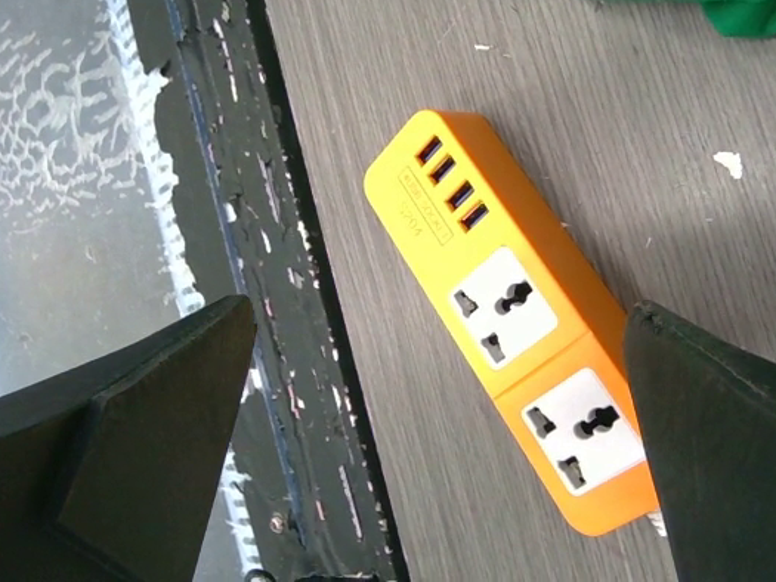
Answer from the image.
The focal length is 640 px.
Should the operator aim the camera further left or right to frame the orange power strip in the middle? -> Right.
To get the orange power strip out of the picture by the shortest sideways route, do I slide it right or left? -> Right.
